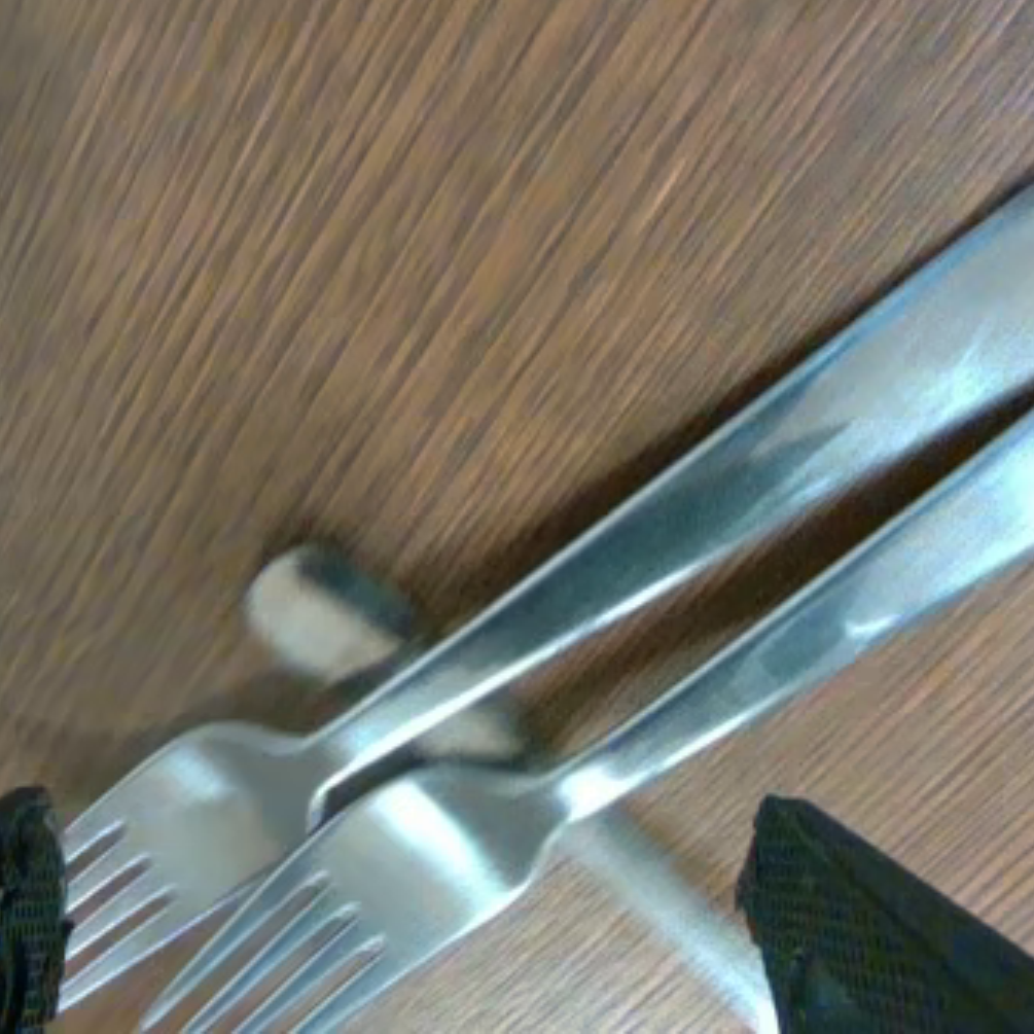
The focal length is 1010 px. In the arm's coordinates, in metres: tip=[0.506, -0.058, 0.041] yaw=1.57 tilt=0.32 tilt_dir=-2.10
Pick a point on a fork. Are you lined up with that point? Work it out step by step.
Fork: at (427, 859)
Going straight down, the gripper lands at: (496, 642)
Error right in the image: about -0.010 m
Error up in the image: about -0.036 m
Image right, in the arm's axes = (cos(yaw), sin(yaw)) = (cos(1.57), sin(1.57)) = (0.001, 1.000)
Image up, in the arm's axes = (-sin(yaw), cos(yaw)) = (-1.000, 0.001)
Move = error right * image right + error up * image up = -0.010 * (0.001, 1.000) + (-0.036) * (-1.000, 0.001) = (0.036, -0.010) m
Target = tip + move = (0.506, -0.058) + (0.036, -0.010) = (0.542, -0.068) m
Distance to move = sqrt(0.036^2 + (-0.010)^2) = 0.037 m
Lined up (within 0.02 m)? 0.037 >= 0.02, so no
